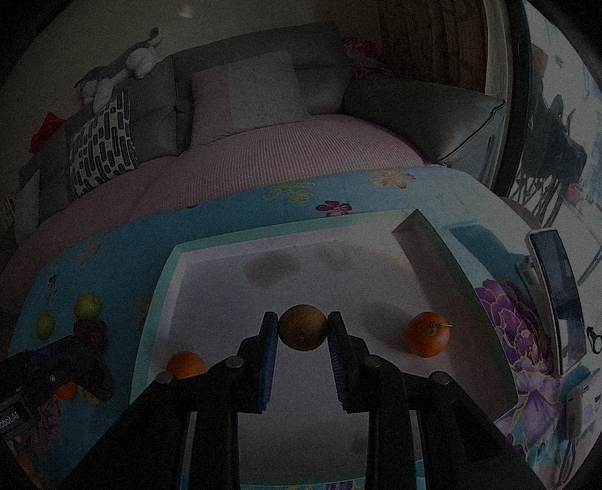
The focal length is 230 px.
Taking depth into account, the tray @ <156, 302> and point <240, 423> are 5.5 inches apart.
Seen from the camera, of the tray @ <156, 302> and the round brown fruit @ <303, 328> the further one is the tray.
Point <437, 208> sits 11.0 inches from the camera.
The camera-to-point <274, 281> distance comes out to 9.1 inches.
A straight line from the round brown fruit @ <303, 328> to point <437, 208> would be 11.0 inches long.
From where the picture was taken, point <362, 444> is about 4.7 inches away.
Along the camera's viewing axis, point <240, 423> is 5.4 inches out.
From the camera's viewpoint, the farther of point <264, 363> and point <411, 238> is point <411, 238>.
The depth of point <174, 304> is 8.7 inches.
